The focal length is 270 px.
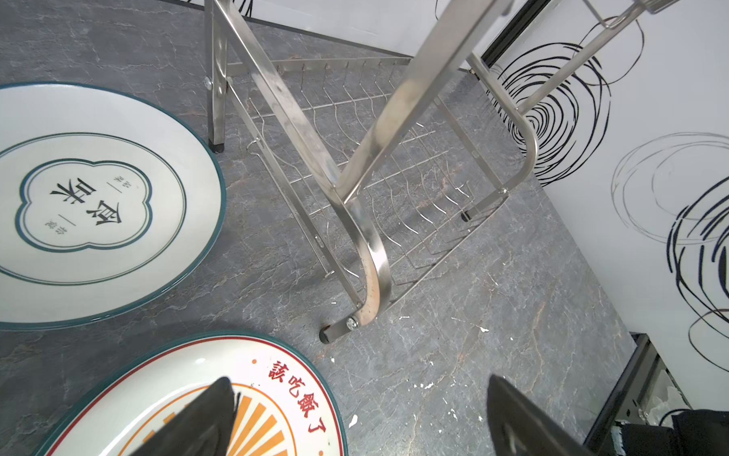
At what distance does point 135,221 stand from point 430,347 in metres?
0.326

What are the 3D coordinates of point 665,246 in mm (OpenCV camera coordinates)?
(607, 34, 550)

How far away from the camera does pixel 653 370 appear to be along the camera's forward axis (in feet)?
1.766

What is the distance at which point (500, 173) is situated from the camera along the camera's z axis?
0.586 metres

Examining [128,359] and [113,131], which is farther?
[113,131]

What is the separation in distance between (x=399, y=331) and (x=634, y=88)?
0.674 meters

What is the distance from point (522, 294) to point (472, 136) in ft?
1.072

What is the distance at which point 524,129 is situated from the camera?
0.350 metres

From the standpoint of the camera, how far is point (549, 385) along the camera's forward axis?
39.4 centimetres

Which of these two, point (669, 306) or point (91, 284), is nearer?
point (91, 284)

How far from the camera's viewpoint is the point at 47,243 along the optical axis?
0.200 meters

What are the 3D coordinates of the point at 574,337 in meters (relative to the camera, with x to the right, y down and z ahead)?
(0.368, 0.179, 0.472)

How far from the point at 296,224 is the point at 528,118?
0.705m

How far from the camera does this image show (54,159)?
0.223m

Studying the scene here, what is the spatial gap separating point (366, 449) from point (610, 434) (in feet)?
1.328

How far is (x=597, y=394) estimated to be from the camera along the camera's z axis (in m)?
0.437

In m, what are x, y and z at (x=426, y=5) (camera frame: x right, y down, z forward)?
(0.127, -0.427, 0.566)

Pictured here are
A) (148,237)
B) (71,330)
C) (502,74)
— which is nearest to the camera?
(71,330)

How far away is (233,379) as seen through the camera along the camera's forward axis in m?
0.218

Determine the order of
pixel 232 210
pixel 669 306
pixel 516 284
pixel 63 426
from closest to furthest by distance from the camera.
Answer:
pixel 63 426, pixel 232 210, pixel 516 284, pixel 669 306

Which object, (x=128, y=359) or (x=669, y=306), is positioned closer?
(x=128, y=359)

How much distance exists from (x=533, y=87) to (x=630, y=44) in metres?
0.180

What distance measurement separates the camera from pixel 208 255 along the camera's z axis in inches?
9.99
